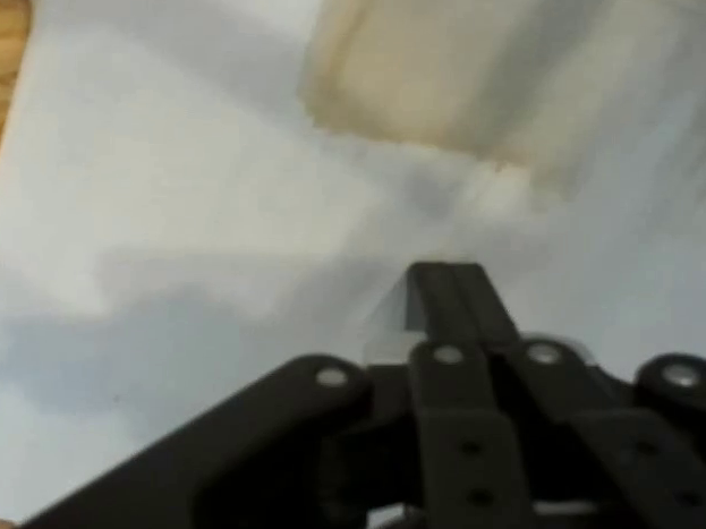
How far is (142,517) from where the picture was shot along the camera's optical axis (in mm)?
92

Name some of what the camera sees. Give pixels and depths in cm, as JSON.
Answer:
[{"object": "stained off-white paper sheet", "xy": [158, 213], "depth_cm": 15.4}]

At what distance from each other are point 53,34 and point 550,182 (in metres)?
0.100

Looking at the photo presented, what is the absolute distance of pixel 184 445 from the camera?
0.341 feet

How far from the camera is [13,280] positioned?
0.155m

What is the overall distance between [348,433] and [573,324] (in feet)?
0.305

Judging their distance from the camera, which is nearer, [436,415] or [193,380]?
[436,415]

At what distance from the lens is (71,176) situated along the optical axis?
146mm

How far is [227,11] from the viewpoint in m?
0.137

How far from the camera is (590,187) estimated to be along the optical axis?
0.176 m

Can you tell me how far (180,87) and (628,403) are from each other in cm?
8.8

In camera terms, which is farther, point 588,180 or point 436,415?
point 588,180

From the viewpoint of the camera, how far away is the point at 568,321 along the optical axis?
195 mm

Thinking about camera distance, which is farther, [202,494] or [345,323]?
[345,323]

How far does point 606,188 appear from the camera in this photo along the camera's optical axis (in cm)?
17.8

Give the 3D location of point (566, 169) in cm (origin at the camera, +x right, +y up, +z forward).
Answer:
(4.3, 2.0, 17.2)

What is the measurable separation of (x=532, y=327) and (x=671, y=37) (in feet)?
0.225

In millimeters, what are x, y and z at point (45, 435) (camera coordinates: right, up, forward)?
(-66, -37, 176)
